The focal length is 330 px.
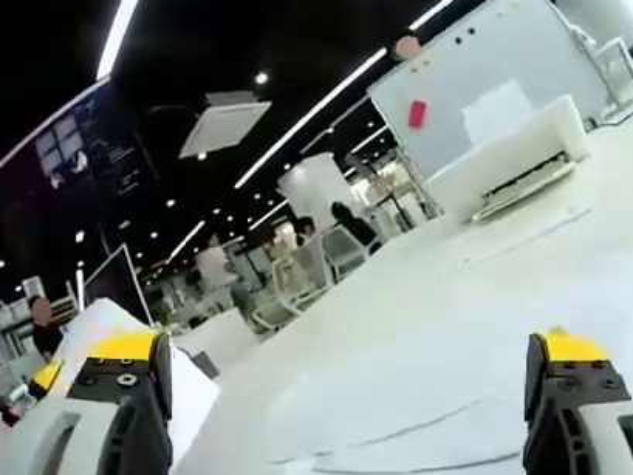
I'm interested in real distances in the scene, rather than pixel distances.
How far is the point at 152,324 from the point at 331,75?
420.5cm

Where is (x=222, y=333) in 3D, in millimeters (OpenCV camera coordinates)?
(-644, 664, 2092)

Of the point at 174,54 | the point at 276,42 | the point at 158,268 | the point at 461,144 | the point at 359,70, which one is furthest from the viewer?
the point at 158,268

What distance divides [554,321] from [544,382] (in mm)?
201

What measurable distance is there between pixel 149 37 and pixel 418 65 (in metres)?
2.24

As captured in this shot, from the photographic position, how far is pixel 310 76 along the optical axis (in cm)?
389.7

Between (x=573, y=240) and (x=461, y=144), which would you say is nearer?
(x=573, y=240)

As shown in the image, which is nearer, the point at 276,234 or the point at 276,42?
the point at 276,42

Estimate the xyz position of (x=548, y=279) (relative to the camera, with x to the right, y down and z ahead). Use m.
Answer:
(0.240, 0.054, 0.278)

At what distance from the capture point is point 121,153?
0.76 m

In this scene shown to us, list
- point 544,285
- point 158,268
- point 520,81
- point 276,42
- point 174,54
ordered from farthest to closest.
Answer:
1. point 158,268
2. point 276,42
3. point 174,54
4. point 520,81
5. point 544,285

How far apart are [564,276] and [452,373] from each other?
0.15 metres

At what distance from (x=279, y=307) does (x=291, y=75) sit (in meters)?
2.73

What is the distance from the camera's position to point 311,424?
0.30m

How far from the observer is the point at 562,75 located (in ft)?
2.67

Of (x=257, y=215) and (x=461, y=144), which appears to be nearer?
(x=461, y=144)

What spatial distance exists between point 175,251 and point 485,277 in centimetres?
561.6

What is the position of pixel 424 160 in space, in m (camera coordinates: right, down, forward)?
(0.454, -0.320, 1.284)

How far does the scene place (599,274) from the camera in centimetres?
21.1

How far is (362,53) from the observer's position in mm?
3853

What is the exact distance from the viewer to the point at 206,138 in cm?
354.6

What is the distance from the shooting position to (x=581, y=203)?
36.5 cm

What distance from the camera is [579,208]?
14.08 inches
